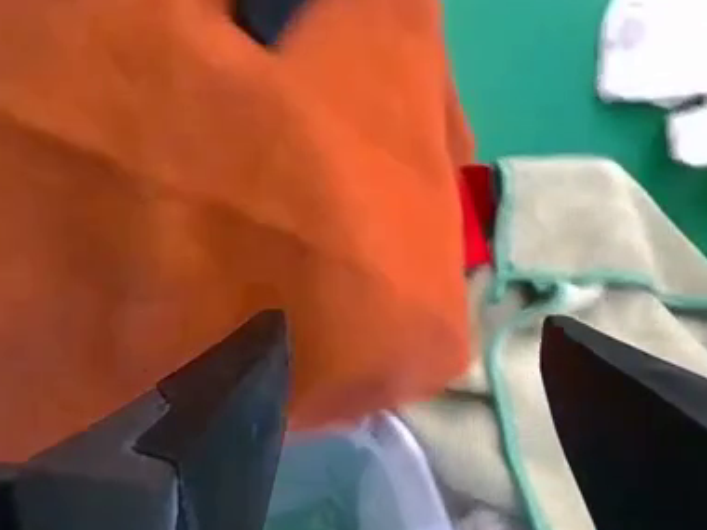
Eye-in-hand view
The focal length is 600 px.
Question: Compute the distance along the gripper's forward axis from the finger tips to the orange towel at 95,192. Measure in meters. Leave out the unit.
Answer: 0.013

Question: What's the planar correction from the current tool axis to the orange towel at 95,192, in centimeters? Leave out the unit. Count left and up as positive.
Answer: +6.1, +2.3

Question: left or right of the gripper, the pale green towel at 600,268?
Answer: right

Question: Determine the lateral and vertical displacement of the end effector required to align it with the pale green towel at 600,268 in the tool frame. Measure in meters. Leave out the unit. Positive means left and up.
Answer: -0.116, -0.074

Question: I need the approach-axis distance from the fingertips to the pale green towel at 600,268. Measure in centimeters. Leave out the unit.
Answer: 19.7

